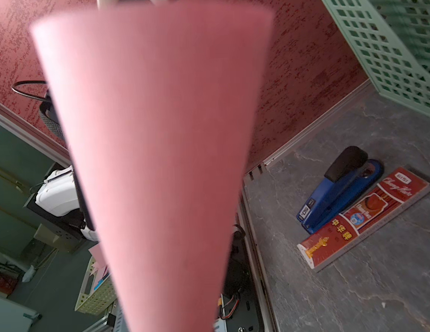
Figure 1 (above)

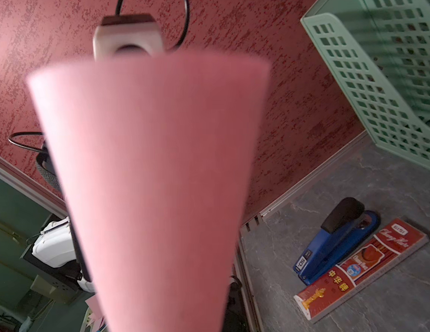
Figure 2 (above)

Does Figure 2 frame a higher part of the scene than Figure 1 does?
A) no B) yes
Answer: B
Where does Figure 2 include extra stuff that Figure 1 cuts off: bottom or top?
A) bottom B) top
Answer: B
